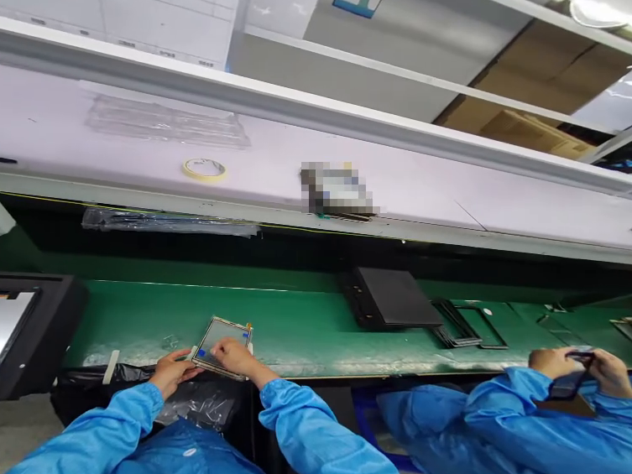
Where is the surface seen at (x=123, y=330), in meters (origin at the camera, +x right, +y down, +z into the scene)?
(-0.522, 0.342, 0.589)

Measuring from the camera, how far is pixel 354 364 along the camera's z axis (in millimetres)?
822

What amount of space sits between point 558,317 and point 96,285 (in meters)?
2.119

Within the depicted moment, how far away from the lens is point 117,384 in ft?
1.621

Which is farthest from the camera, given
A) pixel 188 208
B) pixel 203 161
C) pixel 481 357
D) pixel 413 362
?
pixel 481 357

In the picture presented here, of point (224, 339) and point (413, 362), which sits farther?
point (413, 362)

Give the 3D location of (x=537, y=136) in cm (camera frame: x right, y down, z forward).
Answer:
(119.3, -74.4, 192.7)

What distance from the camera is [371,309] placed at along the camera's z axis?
962 millimetres

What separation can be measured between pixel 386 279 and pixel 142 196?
848 millimetres

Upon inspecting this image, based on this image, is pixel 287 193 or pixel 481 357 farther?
pixel 481 357

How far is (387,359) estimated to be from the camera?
35.24 inches

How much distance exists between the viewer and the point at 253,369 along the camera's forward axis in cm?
46.0

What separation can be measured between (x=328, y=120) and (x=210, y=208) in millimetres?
282

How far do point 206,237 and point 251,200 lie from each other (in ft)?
1.777

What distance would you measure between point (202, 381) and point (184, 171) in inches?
37.86

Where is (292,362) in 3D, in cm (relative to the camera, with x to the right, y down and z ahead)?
(-6.5, 47.5, 72.5)

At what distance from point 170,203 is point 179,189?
40 millimetres

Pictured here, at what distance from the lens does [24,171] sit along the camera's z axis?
324 millimetres

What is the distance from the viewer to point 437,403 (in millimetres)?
1056

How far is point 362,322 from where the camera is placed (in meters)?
0.955

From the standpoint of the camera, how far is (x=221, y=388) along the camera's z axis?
2.788 feet

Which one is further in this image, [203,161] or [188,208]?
[203,161]

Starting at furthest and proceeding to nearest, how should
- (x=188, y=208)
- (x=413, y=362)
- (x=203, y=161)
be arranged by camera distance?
(x=413, y=362)
(x=203, y=161)
(x=188, y=208)
